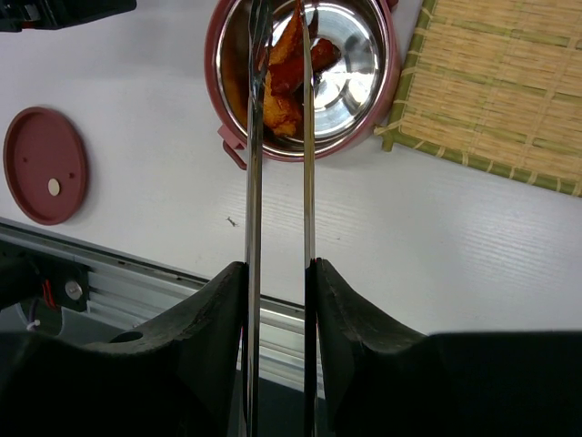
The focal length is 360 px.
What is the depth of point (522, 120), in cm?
26.4
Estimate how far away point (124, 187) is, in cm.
42.2
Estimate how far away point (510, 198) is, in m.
0.284
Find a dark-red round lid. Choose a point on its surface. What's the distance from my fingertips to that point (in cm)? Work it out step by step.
Where the fingertips would meet: at (280, 267), depth ≈ 14.9 cm
Dark-red round lid: at (45, 161), depth ≈ 44.8 cm
Forward = object depth − fingertip depth = 44.8 − 14.9 = 29.9 cm
Right of the fingertips ≈ -30.6 cm
Down from the fingertips ≈ -9.4 cm
Straight-line distance = √(forward² + right² + down²) = √(29.9² + (-30.6)² + (-9.4)²) = 43.8 cm
